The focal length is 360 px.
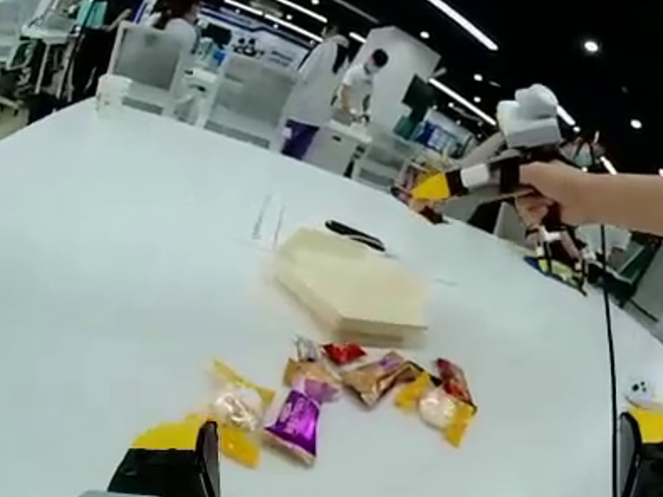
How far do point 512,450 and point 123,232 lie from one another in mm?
485

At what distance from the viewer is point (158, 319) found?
0.924ft

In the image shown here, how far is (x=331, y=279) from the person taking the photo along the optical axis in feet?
1.542

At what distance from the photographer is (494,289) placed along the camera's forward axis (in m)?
0.742

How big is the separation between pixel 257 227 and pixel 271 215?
77mm

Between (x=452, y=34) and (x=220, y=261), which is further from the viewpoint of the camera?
(x=452, y=34)

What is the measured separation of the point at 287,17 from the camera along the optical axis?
5.742 m

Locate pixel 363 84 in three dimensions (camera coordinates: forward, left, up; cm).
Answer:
(387.9, -30.1, 192.5)

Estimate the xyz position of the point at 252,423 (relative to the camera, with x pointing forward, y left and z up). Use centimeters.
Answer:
(21.7, 5.9, -11.6)

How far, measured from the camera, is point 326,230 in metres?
0.639

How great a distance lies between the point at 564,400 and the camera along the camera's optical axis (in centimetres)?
40.3

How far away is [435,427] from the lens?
291mm

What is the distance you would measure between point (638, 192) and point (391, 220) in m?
0.661

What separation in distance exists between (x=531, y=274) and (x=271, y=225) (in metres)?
0.947

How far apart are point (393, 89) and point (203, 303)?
5380 mm

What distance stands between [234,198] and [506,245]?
1.195 meters

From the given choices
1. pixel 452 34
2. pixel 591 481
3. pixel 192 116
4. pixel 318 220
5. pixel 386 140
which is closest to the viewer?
pixel 591 481

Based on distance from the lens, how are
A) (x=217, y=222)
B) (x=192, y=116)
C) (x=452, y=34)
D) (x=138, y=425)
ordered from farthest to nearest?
(x=452, y=34) → (x=192, y=116) → (x=217, y=222) → (x=138, y=425)

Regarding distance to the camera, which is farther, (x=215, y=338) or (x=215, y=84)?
(x=215, y=84)

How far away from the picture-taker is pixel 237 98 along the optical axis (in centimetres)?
170.2

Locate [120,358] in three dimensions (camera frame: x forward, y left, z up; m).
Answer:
(0.226, 0.165, -0.079)

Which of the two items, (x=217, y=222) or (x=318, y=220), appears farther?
(x=318, y=220)

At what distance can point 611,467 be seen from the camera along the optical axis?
277 mm
